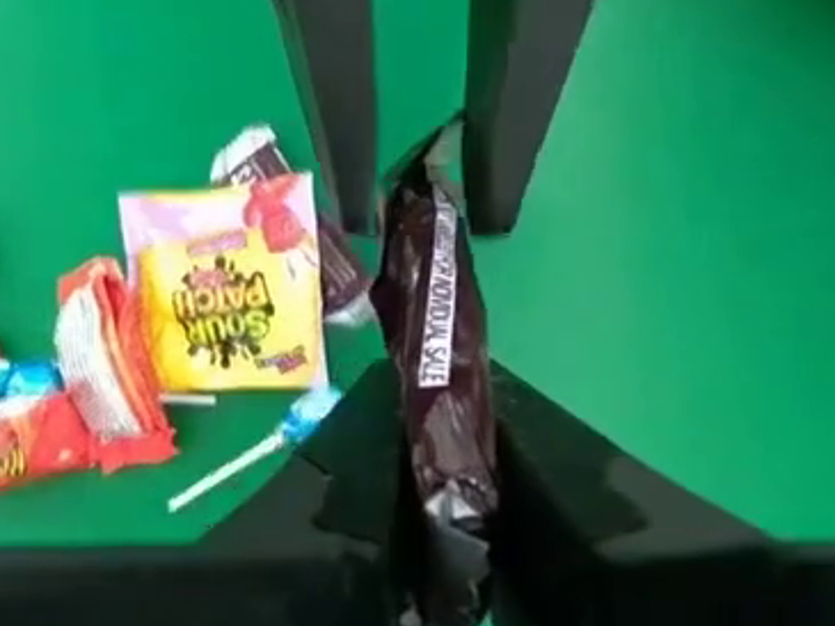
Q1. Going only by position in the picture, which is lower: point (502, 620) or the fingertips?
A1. point (502, 620)

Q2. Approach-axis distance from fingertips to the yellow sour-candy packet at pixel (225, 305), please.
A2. 16.2 centimetres

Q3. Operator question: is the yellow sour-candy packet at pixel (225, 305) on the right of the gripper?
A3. no

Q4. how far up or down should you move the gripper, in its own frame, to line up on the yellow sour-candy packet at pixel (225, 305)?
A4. down 5.1 centimetres

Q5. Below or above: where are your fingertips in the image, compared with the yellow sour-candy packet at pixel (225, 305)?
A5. below

